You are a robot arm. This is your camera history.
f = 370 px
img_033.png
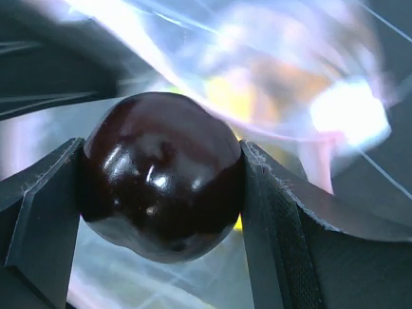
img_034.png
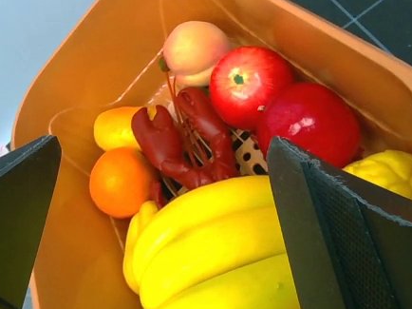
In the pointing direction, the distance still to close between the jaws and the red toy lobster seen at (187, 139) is 0.151m.
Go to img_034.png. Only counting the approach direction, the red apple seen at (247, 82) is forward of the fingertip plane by 0.136m.
